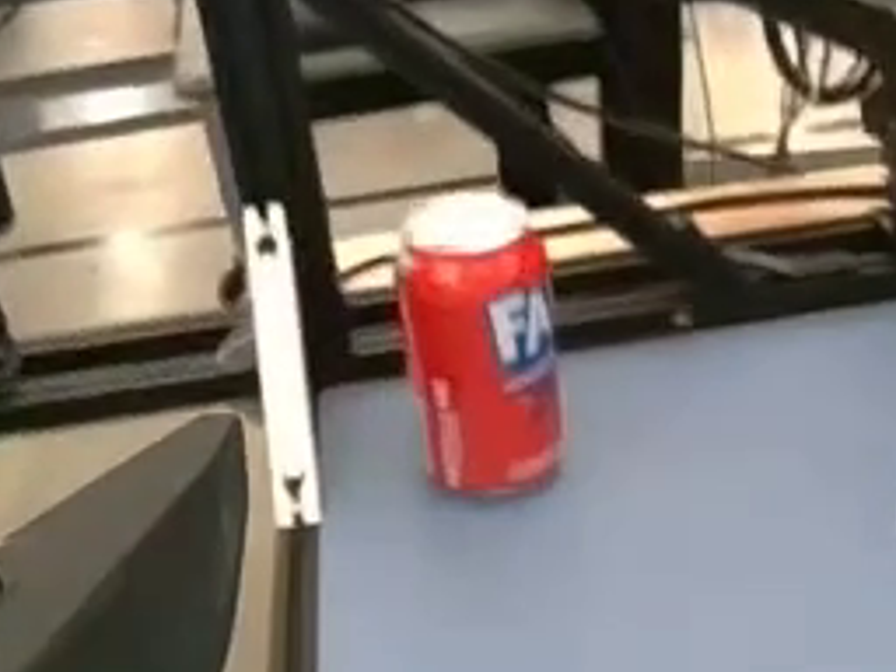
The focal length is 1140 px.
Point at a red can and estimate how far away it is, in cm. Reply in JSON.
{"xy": [474, 253], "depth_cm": 46.1}
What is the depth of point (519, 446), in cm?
49.8
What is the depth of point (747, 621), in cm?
43.3
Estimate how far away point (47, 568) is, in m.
0.07
